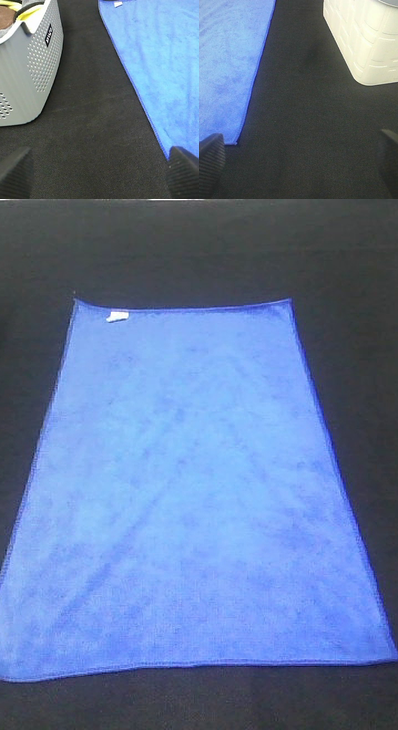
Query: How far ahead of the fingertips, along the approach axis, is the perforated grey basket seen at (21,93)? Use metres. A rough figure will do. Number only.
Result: 0.25
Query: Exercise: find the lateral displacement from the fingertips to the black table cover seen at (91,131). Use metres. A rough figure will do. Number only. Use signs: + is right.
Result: -0.01
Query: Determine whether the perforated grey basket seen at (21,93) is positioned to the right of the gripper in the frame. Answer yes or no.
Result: no
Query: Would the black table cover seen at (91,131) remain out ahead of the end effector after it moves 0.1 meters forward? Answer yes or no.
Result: yes
